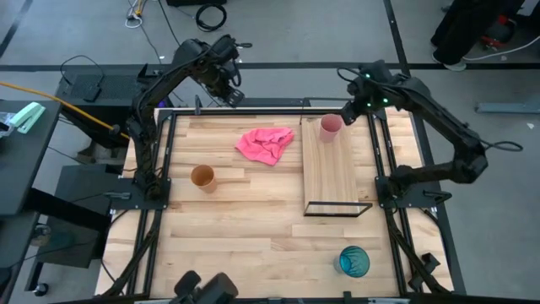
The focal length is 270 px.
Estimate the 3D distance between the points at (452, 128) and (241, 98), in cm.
56.2
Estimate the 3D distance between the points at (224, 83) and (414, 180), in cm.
67.4
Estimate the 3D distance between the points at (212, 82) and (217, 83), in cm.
1.8
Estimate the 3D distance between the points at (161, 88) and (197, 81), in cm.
20.7
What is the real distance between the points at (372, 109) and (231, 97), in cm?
42.3
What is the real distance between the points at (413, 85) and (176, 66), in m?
0.594
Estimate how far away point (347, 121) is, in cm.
80.4
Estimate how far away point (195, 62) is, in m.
0.671
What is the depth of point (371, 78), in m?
0.733
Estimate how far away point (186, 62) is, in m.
0.667
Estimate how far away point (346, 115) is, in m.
0.798
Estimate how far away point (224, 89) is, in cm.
83.1
